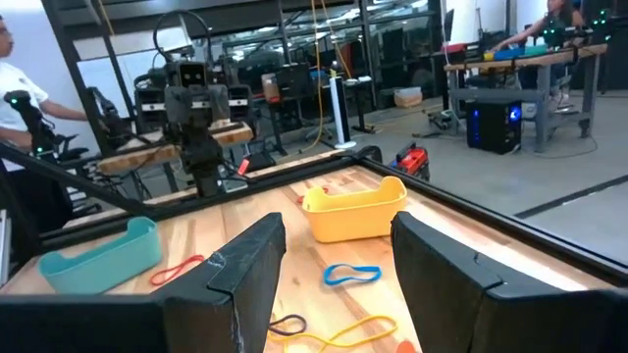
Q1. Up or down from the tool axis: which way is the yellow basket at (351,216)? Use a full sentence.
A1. To aim directly at the yellow basket at (351,216), the end effector must shift, in its own frame, down.

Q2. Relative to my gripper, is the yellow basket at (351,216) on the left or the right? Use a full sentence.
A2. To bring the tool in line with the yellow basket at (351,216), nudge it right.

